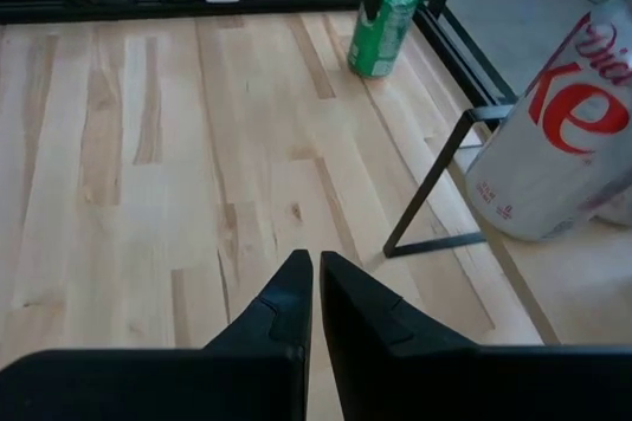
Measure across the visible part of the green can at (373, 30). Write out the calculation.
True span ≈ 6.3 cm
Opposite edges: (355, 25), (403, 40)
Span in pixels = √((403 − 355)² + (40 − 25)²) = 50 px
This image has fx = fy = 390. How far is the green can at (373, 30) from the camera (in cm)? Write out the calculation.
Depth = focal length × true span / span in pixels = 390 × 6.3 / 50 = 49.1 cm
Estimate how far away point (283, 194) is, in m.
0.406
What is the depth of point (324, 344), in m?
0.322
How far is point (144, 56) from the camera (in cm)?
51.9
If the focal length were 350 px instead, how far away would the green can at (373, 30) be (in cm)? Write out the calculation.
Depth = focal length × true span / span in pixels = 350 × 6.3 / 50 = 44.1 cm
